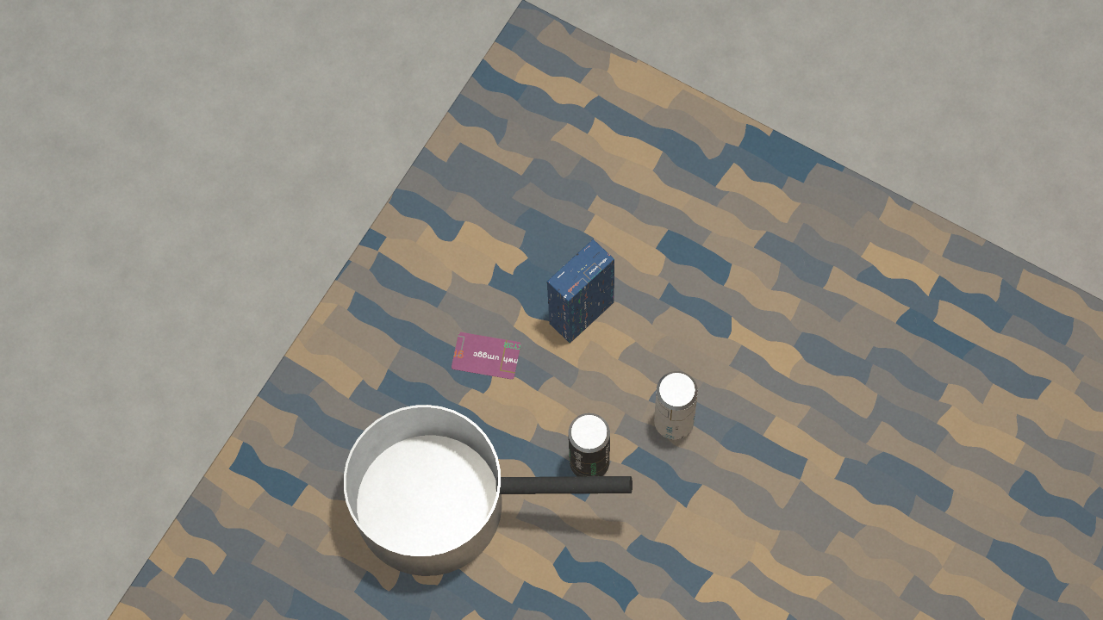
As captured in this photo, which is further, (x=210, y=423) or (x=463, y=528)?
(x=210, y=423)

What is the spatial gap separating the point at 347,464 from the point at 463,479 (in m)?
0.18

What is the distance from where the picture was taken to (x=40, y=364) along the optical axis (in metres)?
3.87

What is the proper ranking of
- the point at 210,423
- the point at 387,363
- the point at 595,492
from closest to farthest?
the point at 595,492 < the point at 387,363 < the point at 210,423

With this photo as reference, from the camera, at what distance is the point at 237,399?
12.600ft

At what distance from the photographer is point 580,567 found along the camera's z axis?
295.0cm

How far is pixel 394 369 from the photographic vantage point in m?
3.05

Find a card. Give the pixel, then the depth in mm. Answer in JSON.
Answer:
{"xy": [486, 356], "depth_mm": 3054}

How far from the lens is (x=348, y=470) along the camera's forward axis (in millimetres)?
2894

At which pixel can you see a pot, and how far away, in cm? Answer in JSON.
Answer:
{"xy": [438, 489], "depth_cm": 298.7}

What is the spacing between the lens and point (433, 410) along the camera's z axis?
9.575ft

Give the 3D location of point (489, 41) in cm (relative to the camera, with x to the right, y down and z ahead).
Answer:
(-11.1, -48.2, 406.8)

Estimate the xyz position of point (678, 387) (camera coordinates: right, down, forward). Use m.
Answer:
(0.162, 0.100, 2.892)

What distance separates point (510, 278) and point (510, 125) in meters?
0.23

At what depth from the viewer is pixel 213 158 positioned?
13.118 ft

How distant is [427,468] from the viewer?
3.00 m

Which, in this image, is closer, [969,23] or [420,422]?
[420,422]

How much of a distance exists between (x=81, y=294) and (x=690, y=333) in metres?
1.31

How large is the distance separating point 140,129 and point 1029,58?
1585 millimetres
